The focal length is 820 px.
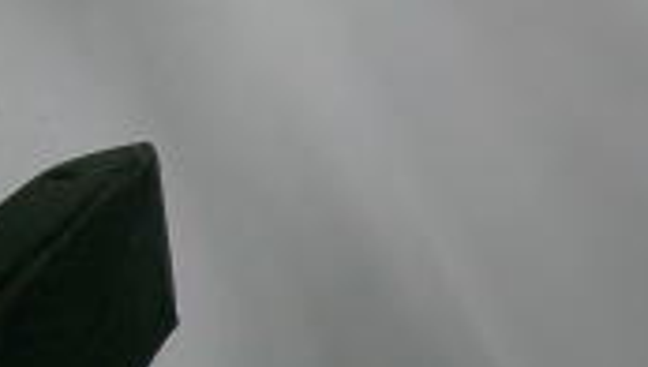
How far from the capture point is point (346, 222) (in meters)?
0.176

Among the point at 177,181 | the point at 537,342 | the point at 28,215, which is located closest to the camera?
the point at 28,215

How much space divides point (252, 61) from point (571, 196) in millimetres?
79

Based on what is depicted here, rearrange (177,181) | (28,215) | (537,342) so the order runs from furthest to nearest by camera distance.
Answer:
(177,181)
(537,342)
(28,215)

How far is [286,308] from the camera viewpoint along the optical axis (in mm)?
171

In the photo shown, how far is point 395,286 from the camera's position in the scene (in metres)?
0.170

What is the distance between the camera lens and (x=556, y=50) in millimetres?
186

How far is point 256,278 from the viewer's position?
17.4 centimetres

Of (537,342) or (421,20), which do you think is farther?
(421,20)

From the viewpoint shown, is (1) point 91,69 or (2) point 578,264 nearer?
(2) point 578,264

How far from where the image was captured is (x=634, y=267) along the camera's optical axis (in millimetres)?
166

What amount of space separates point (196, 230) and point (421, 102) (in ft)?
0.184

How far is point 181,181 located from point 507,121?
0.073 metres

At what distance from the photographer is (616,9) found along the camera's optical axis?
0.188 m

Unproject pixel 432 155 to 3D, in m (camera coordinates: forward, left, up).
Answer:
(0.180, -0.025, 0.006)

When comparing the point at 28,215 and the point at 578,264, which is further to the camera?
the point at 578,264

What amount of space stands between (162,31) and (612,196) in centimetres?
11.0

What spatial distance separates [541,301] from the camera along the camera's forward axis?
0.166 meters

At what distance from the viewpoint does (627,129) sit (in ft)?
0.580

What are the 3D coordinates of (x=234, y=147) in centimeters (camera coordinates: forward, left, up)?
(18.5, 1.9, 0.8)

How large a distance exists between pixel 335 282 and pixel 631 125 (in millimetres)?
75

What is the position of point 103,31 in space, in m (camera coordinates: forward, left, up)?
(0.198, 0.050, 0.035)
